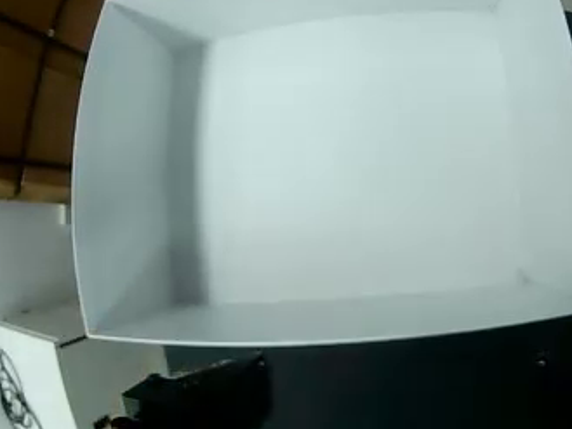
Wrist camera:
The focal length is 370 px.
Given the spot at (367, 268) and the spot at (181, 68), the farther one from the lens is the spot at (181, 68).
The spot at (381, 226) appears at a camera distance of 33.3 centimetres.
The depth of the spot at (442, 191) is 31.8 centimetres.
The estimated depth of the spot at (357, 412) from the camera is 33.4 centimetres.
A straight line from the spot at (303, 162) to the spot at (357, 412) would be 25.8 centimetres long.
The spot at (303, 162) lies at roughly 35.7 centimetres from the camera.
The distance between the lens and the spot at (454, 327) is 19.0 centimetres.
